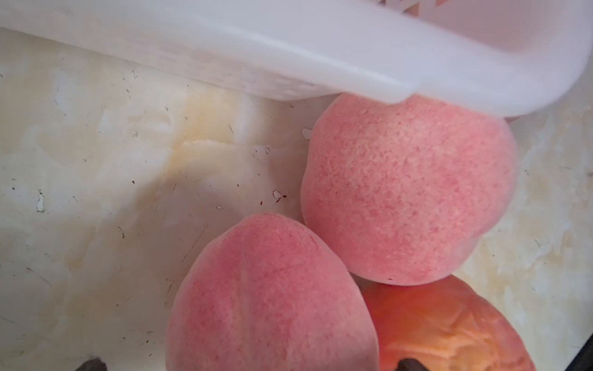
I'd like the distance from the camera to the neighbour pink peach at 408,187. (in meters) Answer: I'd say 0.107 m.
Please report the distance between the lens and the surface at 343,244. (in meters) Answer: The depth is 0.124 m.
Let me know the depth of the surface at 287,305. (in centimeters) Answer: It's roughly 8.2 cm from the lens.
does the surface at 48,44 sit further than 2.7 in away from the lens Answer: yes
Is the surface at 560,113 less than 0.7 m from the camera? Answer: yes
